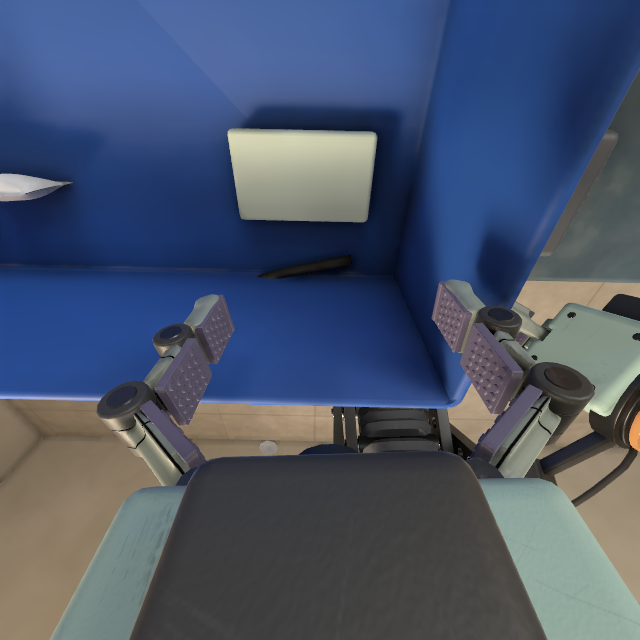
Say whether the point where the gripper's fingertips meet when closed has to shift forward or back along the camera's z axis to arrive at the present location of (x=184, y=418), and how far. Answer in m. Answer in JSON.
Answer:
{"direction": "back", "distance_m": 0.042}

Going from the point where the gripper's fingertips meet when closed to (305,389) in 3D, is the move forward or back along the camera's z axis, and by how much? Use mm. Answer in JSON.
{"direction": "forward", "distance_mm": 37}

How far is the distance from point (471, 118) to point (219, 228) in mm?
231

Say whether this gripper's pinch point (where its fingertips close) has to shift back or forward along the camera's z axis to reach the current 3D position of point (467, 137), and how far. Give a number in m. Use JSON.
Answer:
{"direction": "forward", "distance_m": 0.018}

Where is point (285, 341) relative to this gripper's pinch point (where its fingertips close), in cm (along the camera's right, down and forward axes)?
(-3.3, 2.5, 7.5)

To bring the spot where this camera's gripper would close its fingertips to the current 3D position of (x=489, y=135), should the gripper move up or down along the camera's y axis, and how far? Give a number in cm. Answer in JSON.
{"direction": "up", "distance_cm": 8.7}

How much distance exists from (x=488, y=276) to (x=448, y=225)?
6.0 cm

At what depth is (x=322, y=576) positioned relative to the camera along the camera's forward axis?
22mm

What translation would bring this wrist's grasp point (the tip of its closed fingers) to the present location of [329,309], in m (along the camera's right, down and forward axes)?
(0.004, -0.002, 0.114)

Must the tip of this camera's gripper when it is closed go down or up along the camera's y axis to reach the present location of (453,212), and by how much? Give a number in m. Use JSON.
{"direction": "up", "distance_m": 0.062}

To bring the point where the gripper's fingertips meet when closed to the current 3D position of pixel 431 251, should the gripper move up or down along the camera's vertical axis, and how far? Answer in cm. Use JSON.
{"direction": "up", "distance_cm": 4.5}

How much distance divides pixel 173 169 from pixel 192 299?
0.121 metres

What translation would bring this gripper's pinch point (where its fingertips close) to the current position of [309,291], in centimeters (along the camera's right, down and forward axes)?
(-1.6, -2.2, 14.0)

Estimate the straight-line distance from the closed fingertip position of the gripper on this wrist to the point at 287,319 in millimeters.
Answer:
106

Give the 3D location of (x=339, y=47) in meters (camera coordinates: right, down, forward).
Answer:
(0.014, -0.203, 0.199)

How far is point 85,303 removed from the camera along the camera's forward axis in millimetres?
254

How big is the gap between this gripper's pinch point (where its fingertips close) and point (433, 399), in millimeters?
96

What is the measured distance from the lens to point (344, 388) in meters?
0.178

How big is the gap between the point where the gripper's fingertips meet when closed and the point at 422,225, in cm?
13.9

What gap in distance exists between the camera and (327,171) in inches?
8.87
